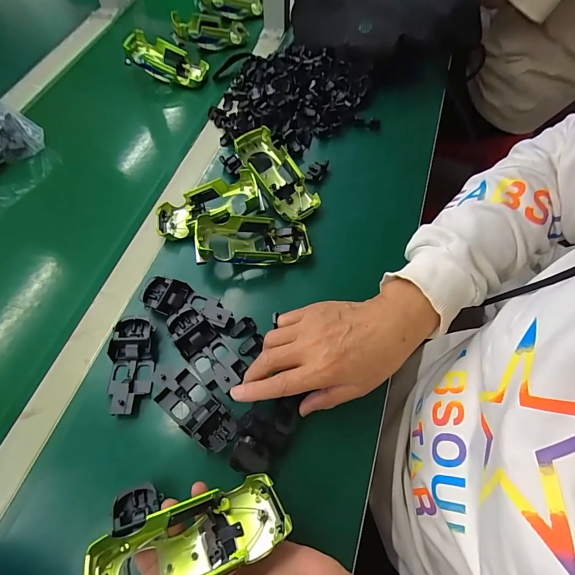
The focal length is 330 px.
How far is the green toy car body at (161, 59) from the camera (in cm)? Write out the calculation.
Edge pixels: (125, 38), (204, 81)
True span ≈ 15.5 cm
Span in the image = √((204 − 125)² + (81 − 38)²) = 90 px
Depth = focal length × true span ÷ span in the image = 330 × 15.5 ÷ 90 = 56.8 cm
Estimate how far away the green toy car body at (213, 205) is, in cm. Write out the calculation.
Edge pixels: (157, 226), (257, 185)
True span ≈ 13.5 cm
Span in the image = √((257 − 157)² + (226 − 185)²) = 108 px
Depth = focal length × true span ÷ span in the image = 330 × 13.5 ÷ 108 = 41.2 cm
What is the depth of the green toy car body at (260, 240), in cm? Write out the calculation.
Edge pixels: (194, 240), (310, 242)
True span ≈ 13.5 cm
Span in the image = √((310 − 194)² + (242 − 240)²) = 116 px
Depth = focal length × true span ÷ span in the image = 330 × 13.5 ÷ 116 = 38.4 cm
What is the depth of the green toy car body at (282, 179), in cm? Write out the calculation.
Edge pixels: (247, 132), (306, 217)
True span ≈ 13.7 cm
Span in the image = √((306 − 247)² + (217 − 132)²) = 103 px
Depth = focal length × true span ÷ span in the image = 330 × 13.7 ÷ 103 = 43.9 cm
